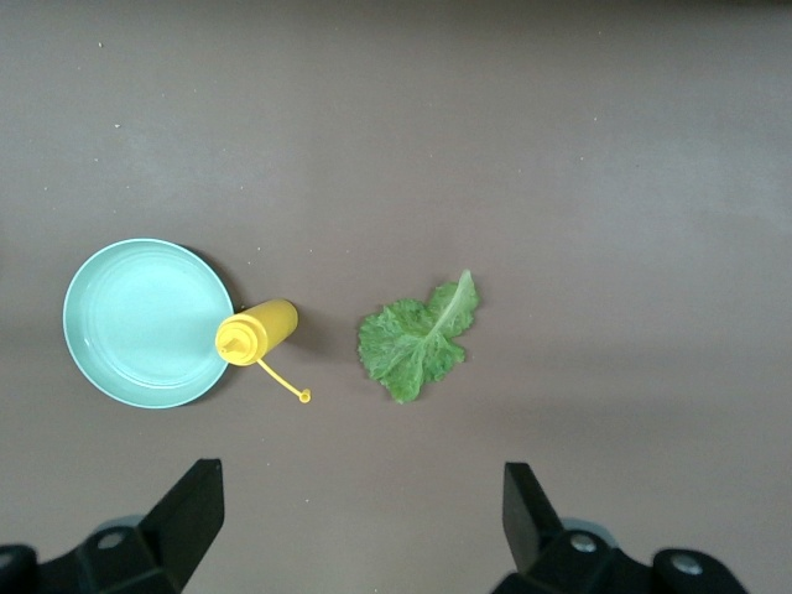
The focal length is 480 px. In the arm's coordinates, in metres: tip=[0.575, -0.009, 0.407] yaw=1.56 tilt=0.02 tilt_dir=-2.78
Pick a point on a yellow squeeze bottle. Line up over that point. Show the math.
Yellow squeeze bottle: pixel (251, 333)
Spot straight below the gripper: (389, 317)
Error right in the image ~ -0.118 m
Error up in the image ~ 0.007 m, after correcting for the viewing angle (in raw pixels, the point is below the landing spot)
Image right, in the arm's axes = (cos(yaw), sin(yaw)) = (cos(1.56), sin(1.56)) = (0.011, 1.000)
Image up, in the arm's axes = (-sin(yaw), cos(yaw)) = (-1.000, 0.011)
Move = error right * image right + error up * image up = -0.118 * (0.011, 1.000) + 0.007 * (-1.000, 0.011) = (-0.008, -0.118) m
Goal = tip + move = (0.575, -0.009) + (-0.008, -0.118) = (0.567, -0.127) m
Distance to move = sqrt((-0.008)**2 + (-0.118)**2) = 0.118 m
Lined up already (within 0.02 m)? 0.118 >= 0.02, so no
